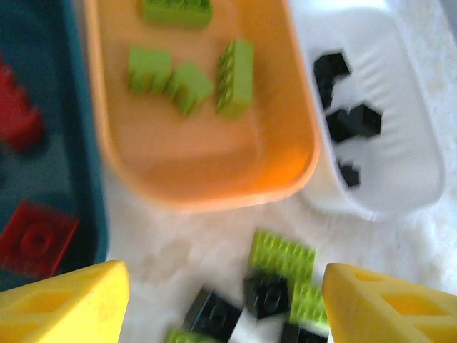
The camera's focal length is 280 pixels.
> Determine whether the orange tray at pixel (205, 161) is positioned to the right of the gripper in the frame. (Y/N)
N
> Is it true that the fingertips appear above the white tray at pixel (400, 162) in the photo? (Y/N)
N.
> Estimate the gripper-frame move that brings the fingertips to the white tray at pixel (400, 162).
In the gripper's frame, the offset from the fingertips to the white tray at pixel (400, 162) is 20.4 centimeters to the right, 5.9 centimeters down and 23.0 centimeters forward.
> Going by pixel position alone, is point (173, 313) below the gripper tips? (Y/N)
Y.
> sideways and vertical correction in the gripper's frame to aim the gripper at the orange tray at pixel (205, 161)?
To line the gripper up with the orange tray at pixel (205, 161) in its own frame, it should move 1.8 centimeters to the left and 2.7 centimeters down.
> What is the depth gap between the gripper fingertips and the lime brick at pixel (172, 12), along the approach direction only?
Ignoring sideways offset, the lime brick at pixel (172, 12) is ahead of the fingertips along the gripper's axis by 21.5 centimeters.
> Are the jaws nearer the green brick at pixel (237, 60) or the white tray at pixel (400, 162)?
Among the green brick at pixel (237, 60) and the white tray at pixel (400, 162), the end effector's fingertips are closer to the green brick.
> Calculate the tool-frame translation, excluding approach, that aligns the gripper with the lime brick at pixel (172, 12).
To line the gripper up with the lime brick at pixel (172, 12) in its own frame, it should move 4.8 centimeters to the left and 9.2 centimeters up.
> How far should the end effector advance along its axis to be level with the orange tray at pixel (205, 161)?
The forward distance from the fingertips along the tool axis to the orange tray at pixel (205, 161) is 16.0 centimeters.
